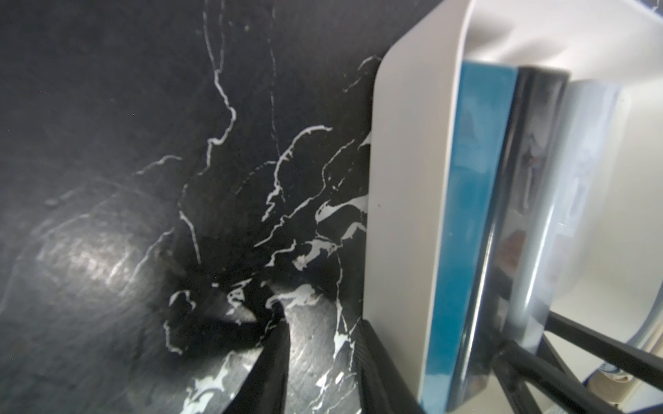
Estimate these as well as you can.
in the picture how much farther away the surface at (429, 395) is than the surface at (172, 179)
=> Along the optical axis, the surface at (429, 395) is offset behind the surface at (172, 179) by 0.028 metres.
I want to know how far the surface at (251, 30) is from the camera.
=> In camera coordinates, the surface at (251, 30) has a depth of 0.070 metres.
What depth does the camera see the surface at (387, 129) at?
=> From the lens, the surface at (387, 129) is about 0.083 metres away.
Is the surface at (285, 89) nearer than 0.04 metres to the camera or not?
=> no
